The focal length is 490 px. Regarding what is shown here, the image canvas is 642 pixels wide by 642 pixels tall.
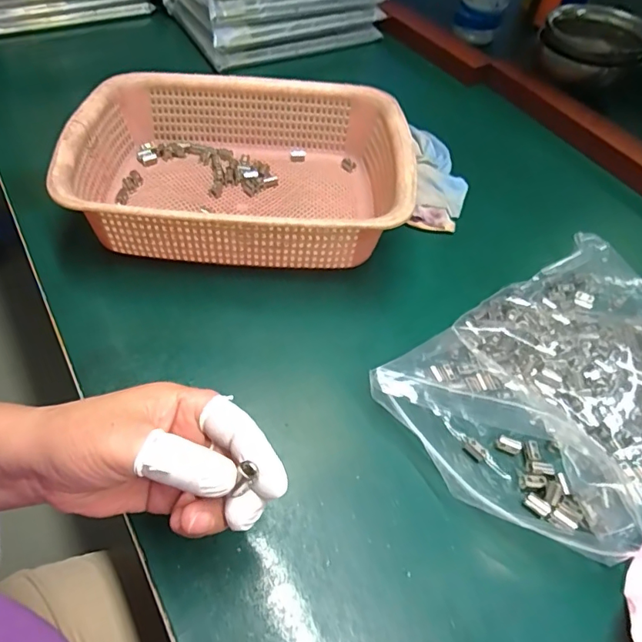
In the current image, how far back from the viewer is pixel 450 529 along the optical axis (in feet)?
1.037

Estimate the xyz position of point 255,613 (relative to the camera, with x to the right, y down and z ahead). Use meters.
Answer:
(-0.037, 0.164, 0.269)

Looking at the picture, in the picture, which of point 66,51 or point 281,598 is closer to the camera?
point 281,598

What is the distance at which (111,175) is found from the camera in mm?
471

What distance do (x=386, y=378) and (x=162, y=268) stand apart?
21.7 centimetres

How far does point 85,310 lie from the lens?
39.0cm

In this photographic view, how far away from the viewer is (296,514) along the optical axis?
0.306 metres

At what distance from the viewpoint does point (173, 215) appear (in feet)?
1.182

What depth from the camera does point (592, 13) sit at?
67.1 cm

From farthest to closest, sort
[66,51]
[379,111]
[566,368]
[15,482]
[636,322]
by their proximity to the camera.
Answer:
1. [66,51]
2. [379,111]
3. [636,322]
4. [566,368]
5. [15,482]

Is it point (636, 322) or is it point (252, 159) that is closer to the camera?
point (636, 322)

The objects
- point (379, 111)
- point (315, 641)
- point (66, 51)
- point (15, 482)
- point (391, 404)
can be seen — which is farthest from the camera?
point (66, 51)

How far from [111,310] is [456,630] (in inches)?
12.97

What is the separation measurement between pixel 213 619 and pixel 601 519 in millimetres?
245

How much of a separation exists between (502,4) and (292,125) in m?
0.417

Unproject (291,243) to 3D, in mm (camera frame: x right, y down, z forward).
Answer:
(-25, -61, 395)

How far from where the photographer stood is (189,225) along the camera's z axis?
37.5 cm

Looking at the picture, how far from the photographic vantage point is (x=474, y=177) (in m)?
0.588

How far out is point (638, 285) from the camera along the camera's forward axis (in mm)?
468

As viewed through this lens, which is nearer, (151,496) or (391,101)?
(151,496)

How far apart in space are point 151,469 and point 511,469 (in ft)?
0.823

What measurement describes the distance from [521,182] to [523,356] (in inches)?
11.52

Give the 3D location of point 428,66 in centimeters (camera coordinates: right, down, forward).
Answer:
(15.0, -36.3, 73.6)
